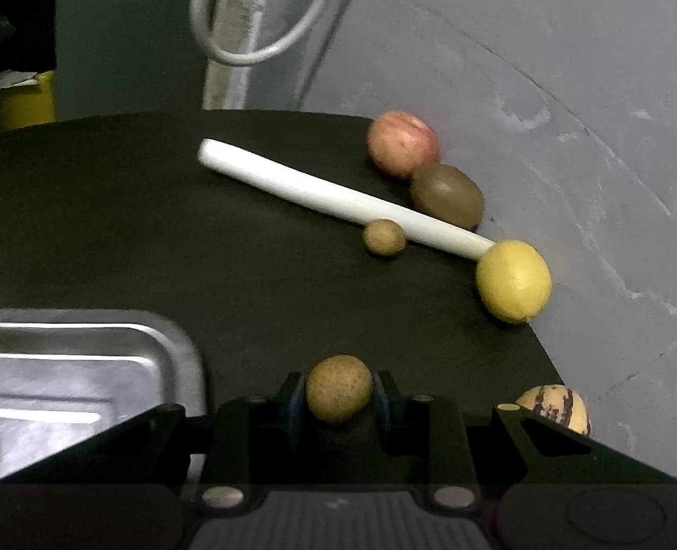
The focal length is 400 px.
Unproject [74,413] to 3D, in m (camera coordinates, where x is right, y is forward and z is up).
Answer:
(-0.128, 0.151, -0.066)

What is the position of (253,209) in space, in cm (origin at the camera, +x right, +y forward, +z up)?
(-6.1, 27.6, 4.7)

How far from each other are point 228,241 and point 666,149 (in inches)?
11.46

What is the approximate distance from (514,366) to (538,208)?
4.78 inches

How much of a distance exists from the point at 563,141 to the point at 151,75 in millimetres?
955

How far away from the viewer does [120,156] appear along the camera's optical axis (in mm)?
272

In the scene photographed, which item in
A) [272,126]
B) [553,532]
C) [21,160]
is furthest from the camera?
[272,126]

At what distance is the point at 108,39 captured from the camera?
69.6 cm

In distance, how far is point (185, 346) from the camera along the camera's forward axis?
0.180 metres

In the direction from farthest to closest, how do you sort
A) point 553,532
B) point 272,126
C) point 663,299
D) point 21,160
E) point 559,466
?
point 272,126, point 21,160, point 663,299, point 559,466, point 553,532

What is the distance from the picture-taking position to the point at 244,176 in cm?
27.9

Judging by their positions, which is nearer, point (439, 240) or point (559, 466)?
point (559, 466)

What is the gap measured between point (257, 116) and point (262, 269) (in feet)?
0.651

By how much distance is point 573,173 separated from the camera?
24.0 cm

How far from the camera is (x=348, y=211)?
0.931 ft

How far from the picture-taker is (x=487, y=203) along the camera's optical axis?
1.048 feet

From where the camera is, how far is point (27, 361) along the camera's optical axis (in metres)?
0.155

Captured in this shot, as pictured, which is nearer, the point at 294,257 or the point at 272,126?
the point at 294,257

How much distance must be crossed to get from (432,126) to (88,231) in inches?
12.45

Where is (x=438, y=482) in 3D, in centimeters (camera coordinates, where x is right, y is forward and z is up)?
(1.9, 6.4, -3.8)

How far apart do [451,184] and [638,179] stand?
147mm

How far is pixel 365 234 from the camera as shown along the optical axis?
0.894 feet

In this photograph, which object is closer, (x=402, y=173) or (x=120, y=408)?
(x=120, y=408)
